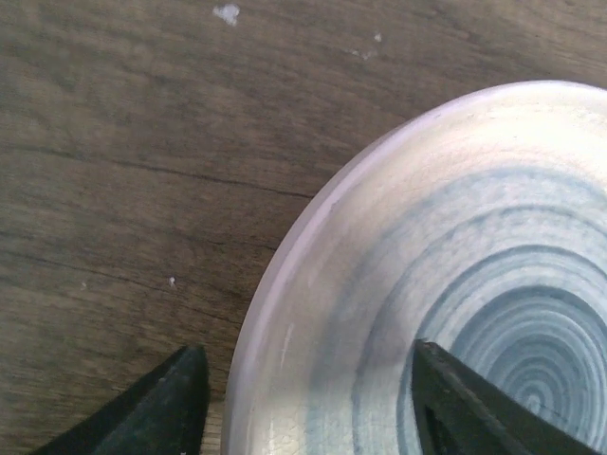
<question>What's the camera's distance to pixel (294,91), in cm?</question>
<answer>15.1 cm</answer>
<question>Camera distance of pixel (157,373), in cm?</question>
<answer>7.5 cm</answer>
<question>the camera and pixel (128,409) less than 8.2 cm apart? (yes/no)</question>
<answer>yes</answer>
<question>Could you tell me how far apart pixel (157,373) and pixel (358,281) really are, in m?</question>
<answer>0.051 m</answer>
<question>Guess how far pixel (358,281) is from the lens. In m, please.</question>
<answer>0.096 m</answer>
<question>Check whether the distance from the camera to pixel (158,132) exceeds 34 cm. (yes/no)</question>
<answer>no</answer>
